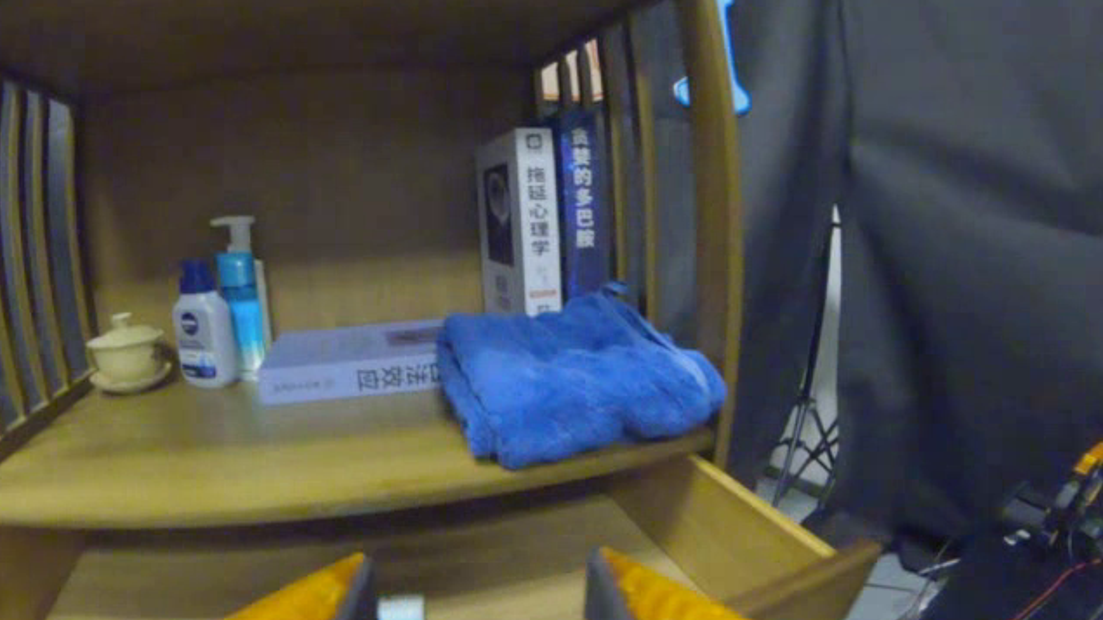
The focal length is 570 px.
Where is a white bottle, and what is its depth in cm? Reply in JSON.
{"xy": [200, 311], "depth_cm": 48.1}
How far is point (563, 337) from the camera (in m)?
0.41
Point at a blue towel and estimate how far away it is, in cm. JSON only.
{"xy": [570, 381], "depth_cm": 32.4}
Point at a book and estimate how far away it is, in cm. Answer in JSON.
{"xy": [516, 198], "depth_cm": 47.3}
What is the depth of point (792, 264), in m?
0.93
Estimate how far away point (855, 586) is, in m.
0.21
